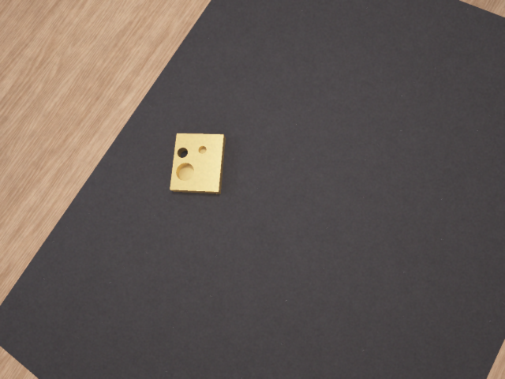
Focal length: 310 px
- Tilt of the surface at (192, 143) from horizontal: 0°
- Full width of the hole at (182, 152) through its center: 2 centimeters
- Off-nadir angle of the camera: 13°
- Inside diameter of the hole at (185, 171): 4 centimeters
